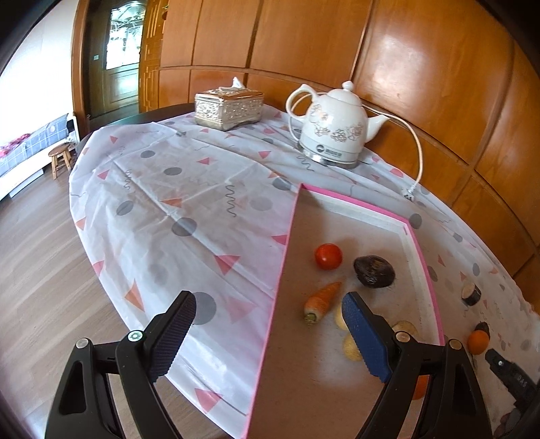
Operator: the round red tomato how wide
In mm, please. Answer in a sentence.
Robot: Measured across, the round red tomato comes to 30 millimetres.
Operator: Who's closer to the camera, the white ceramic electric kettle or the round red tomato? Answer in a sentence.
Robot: From the camera's viewpoint, the closer of the white ceramic electric kettle and the round red tomato is the round red tomato.
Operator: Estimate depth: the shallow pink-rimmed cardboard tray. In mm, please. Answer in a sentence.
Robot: Relative to the camera, the shallow pink-rimmed cardboard tray sits at a depth of 226 millimetres.
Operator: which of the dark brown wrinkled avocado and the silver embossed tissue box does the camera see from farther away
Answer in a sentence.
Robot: From the camera's viewpoint, the farther of the dark brown wrinkled avocado and the silver embossed tissue box is the silver embossed tissue box.
